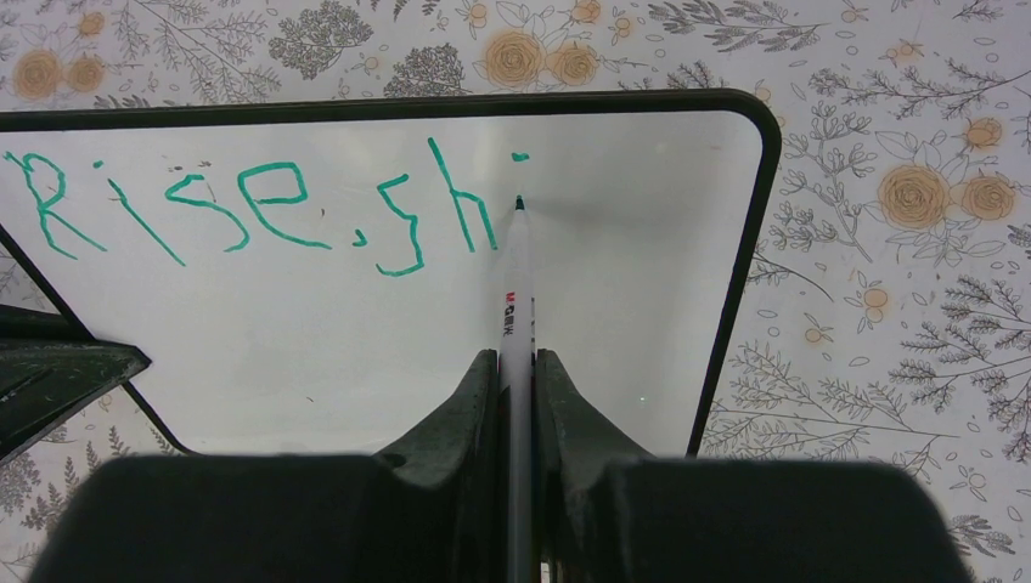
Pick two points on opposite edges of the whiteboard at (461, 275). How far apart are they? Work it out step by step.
Real size ≈ 28.8 cm
Endpoints: (41, 274), (730, 276)
Apparent size = √((730 − 41)² + (276 − 274)²) = 689 px
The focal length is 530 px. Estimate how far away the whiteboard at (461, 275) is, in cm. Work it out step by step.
Distance from the camera = focal length × real size ÷ apparent size = 530 × 28.8 ÷ 689 = 22.2 cm
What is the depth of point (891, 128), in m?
0.317
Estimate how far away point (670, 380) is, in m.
0.247
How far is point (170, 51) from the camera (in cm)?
37.9
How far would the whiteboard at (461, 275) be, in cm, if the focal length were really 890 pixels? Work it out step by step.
Distance from the camera = focal length × real size ÷ apparent size = 890 × 28.8 ÷ 689 = 37.2 cm
